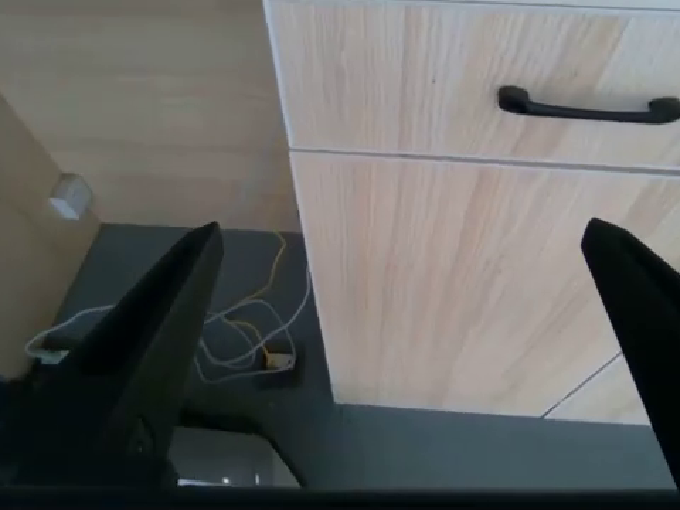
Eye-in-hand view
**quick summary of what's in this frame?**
Two black gripper fingers in front of light wood-grain furniture with a black handle, with tangled white and yellow cables on a dark floor to the left.

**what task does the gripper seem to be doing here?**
Possibly opening or closing a drawer

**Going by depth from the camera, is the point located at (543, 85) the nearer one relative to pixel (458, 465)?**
Yes.

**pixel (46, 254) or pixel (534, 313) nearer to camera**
Between pixel (46, 254) and pixel (534, 313), the one closer to the camera is pixel (534, 313).

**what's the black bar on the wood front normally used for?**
It's a handle for pulling the drawer or door open.

